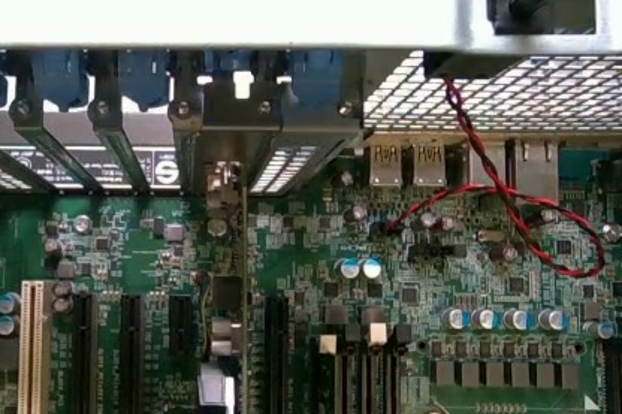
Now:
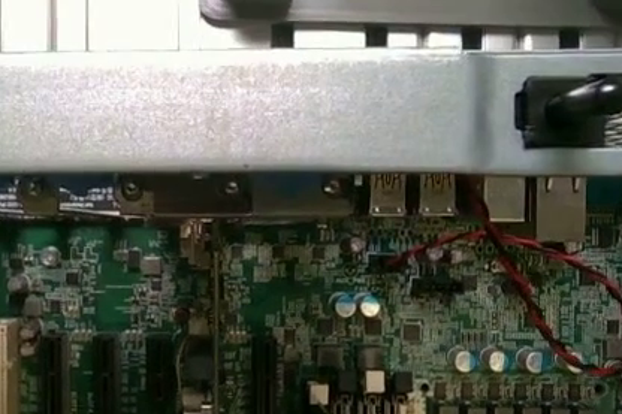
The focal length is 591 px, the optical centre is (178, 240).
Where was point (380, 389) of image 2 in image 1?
[382, 340]
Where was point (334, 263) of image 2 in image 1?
[338, 232]
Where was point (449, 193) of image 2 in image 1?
[439, 166]
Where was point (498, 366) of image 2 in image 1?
[488, 323]
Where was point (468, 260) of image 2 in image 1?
[458, 230]
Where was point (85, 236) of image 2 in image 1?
[115, 206]
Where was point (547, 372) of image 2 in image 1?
[532, 332]
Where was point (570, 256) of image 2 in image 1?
[547, 224]
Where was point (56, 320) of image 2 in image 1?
[86, 282]
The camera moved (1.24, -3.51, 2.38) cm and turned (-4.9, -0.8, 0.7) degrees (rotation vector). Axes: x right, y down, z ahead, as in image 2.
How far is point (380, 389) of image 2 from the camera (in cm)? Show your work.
In image 1: (382, 340)
Lens distortion: small
Corrected for the turn = (382, 340) rotated by (4.9, 0.8, -0.7) degrees = (390, 286)
Shift in y = 286 - 389 = -103 px
Pixels from centre = 286 - 240 = 46 px
Depth = (focal length * move down - pixels from centre * move ahead) / shift = (591 * (-3.51) - 46 * 2.38) / (-103) = (-2074.41 - 109.48) / (-103) = -2183.89 / (-103) = 21.2 cm
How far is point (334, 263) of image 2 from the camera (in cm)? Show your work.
In image 1: (338, 232)
Lens distortion: small
Corrected for the turn = (338, 232) rotated by (4.9, 0.8, -0.7) degrees = (347, 179)
Shift in y = 179 - 263 = -84 px
Pixels from centre = 179 - 240 = -61 px
Depth = (focal length * move down - pixels from centre * move ahead) / shift = (591 * (-3.51) - (-61) * 2.38) / (-84) = (-2074.41 - (-145.18)) / (-84) = -1929.23 / (-84) = 23.0 cm
